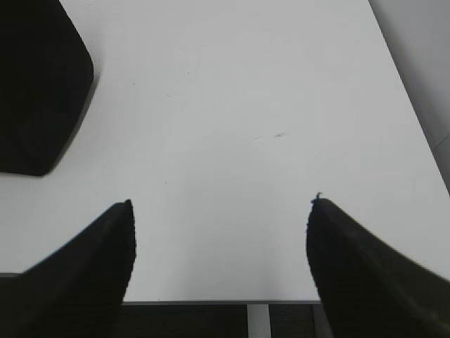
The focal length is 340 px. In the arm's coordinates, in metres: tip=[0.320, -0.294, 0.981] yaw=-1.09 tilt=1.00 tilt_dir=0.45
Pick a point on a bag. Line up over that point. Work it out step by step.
Bag: at (39, 85)
Spot straight below the gripper: (207, 318)
Offset right in the image ≈ -0.154 m
Offset up in the image ≈ 0.180 m
Image right, in the arm's axes = (cos(yaw), sin(yaw)) = (cos(-1.09), sin(-1.09)) = (0.462, -0.887)
Image up, in the arm's axes = (-sin(yaw), cos(yaw)) = (0.887, 0.462)
Move = offset right × image right + offset up × image up = -0.154 × (0.462, -0.887) + 0.180 × (0.887, 0.462) = (0.089, 0.220) m
New position = tip + move = (0.320, -0.294) + (0.089, 0.220) = (0.409, -0.074) m
Distance to move = √(0.089² + 0.220²) = 0.237 m
Lined up before moving (within 0.02 m)? 0.237 ≥ 0.02, so no
